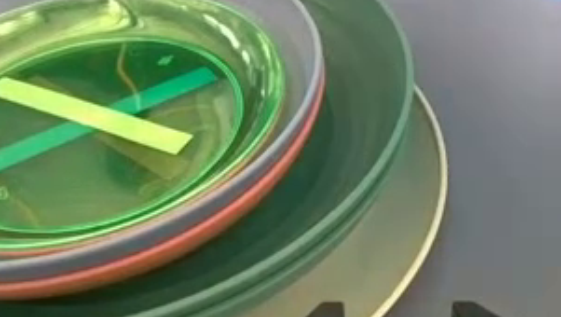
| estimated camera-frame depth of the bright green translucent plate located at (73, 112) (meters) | 0.255 |
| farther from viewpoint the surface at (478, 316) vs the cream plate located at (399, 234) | cream plate located at (399, 234) |
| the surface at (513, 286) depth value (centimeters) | 22.4 |
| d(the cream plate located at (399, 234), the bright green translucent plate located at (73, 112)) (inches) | 5.5 |
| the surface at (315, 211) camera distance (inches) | 7.9 |
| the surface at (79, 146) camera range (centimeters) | 24.1 |
